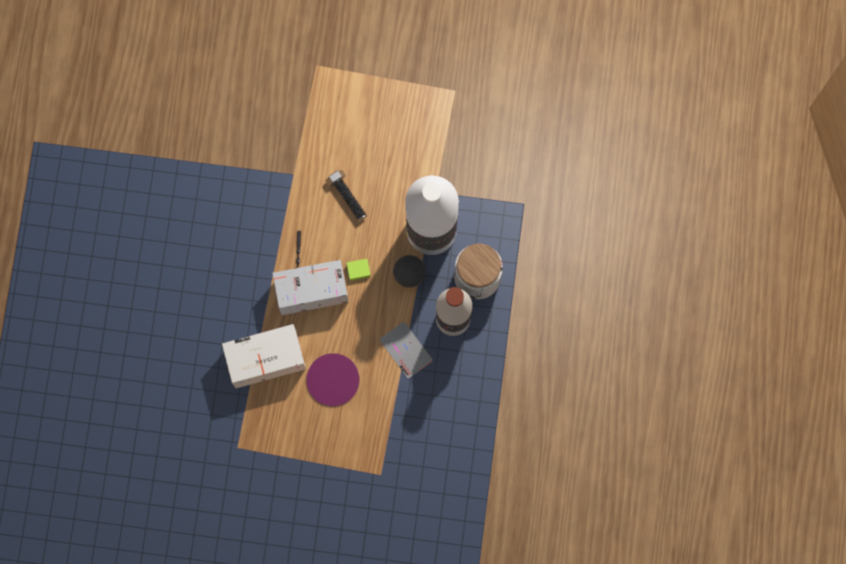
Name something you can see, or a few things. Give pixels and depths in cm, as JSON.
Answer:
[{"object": "coaster", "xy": [332, 379], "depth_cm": 363.9}, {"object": "jar", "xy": [478, 270], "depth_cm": 356.0}]

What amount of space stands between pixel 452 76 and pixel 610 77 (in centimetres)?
34.4

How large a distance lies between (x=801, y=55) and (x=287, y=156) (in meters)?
1.141

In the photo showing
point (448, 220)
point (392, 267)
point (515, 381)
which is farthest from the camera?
point (515, 381)

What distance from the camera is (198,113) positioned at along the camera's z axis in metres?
4.563

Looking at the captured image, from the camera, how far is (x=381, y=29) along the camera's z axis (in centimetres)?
459.6

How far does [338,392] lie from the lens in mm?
3635

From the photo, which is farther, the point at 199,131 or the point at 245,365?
the point at 199,131

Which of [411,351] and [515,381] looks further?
[515,381]

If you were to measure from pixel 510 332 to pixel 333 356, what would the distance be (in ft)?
2.947

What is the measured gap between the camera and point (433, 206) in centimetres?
341.0

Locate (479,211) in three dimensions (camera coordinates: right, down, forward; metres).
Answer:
(0.100, -0.125, 3.696)

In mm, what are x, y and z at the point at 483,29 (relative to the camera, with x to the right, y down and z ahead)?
(132, -552, 4595)

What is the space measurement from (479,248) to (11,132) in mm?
1424

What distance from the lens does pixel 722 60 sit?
15.032ft

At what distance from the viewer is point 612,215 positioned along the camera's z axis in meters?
4.521

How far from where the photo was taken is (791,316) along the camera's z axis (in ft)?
14.702

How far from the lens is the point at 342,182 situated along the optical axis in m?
3.681
